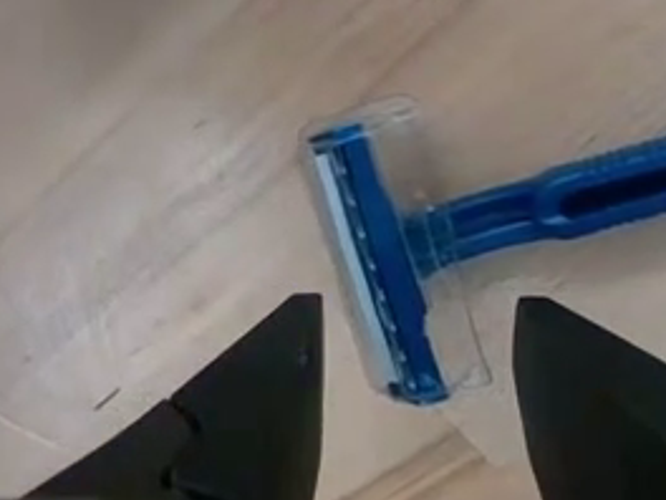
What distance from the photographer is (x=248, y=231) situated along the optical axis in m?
0.131

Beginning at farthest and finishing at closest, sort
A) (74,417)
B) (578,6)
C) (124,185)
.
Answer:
(74,417) > (124,185) > (578,6)

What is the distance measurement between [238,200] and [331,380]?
0.036 metres

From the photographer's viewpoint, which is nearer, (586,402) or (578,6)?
(586,402)

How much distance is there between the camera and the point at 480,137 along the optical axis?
4.67 inches

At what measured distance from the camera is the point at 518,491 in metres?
0.148

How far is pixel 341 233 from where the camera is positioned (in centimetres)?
11.7

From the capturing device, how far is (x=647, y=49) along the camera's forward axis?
0.360 ft

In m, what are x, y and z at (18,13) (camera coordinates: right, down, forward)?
(-0.046, -0.035, 0.119)

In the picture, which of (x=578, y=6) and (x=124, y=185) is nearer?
(x=578, y=6)

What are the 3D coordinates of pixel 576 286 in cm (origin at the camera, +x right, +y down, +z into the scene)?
(3.8, 0.6, 12.8)

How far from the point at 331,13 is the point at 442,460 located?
81 millimetres

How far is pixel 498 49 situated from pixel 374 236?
31 millimetres

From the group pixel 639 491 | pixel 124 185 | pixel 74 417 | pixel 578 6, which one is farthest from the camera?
pixel 74 417

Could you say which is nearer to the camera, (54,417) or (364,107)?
(364,107)

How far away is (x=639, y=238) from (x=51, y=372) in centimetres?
10.4

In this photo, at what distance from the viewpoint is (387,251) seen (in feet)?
0.378

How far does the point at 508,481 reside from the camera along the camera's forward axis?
0.483 ft

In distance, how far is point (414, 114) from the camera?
0.388ft

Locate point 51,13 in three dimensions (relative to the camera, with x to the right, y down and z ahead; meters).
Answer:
(-0.041, -0.035, 0.119)

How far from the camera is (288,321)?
97 mm

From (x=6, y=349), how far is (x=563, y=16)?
4.34 inches
